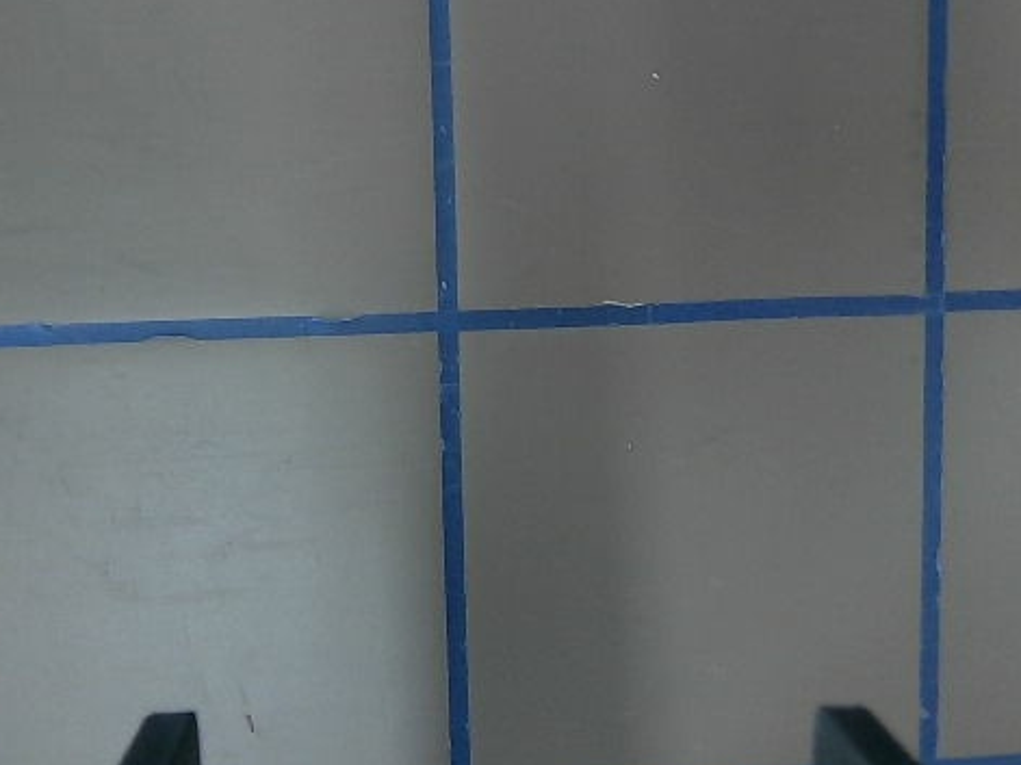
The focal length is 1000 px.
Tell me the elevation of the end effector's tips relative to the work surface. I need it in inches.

12.9

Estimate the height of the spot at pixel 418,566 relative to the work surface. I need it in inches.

0.0

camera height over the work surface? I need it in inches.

19.0

